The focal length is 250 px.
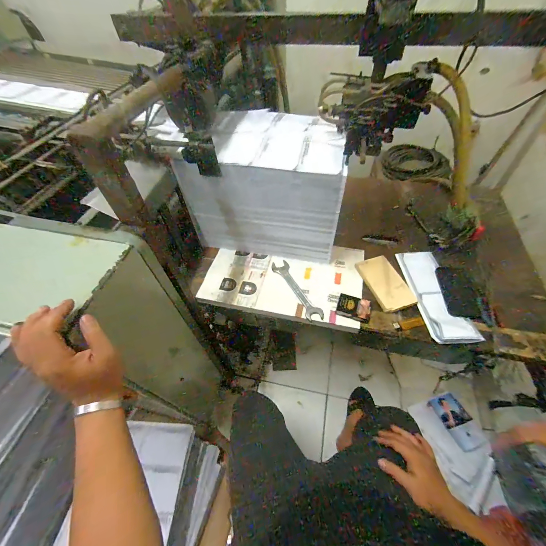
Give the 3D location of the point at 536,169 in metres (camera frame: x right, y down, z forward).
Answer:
(1.140, -0.449, 1.099)

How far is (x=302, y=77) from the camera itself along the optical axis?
3.445ft

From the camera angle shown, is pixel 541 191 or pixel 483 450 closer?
pixel 483 450

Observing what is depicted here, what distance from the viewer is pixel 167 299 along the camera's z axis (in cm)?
54.1

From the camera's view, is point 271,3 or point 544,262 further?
point 544,262

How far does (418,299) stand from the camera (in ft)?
2.371

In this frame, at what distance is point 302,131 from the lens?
25.76 inches

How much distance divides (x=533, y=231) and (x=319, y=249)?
1.160m

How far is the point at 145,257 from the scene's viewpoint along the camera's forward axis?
46.2cm

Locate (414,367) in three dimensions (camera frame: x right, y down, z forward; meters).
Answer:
(0.631, 0.421, 1.131)

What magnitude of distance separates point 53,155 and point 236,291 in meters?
0.554

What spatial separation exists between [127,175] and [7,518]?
0.900 meters

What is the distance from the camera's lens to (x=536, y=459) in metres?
0.735

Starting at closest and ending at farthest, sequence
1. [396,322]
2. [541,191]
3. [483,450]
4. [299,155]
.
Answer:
[299,155], [396,322], [483,450], [541,191]

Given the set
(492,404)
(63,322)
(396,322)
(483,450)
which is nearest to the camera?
(63,322)

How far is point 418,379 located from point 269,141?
1119 millimetres

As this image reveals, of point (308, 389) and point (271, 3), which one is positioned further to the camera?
point (308, 389)

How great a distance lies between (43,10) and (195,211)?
129.1 cm

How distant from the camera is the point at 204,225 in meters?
0.789

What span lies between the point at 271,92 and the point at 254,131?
286mm

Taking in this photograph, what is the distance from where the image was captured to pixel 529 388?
2.947ft

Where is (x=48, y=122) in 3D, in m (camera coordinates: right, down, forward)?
(-0.565, -0.379, 0.641)

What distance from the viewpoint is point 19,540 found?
660 millimetres
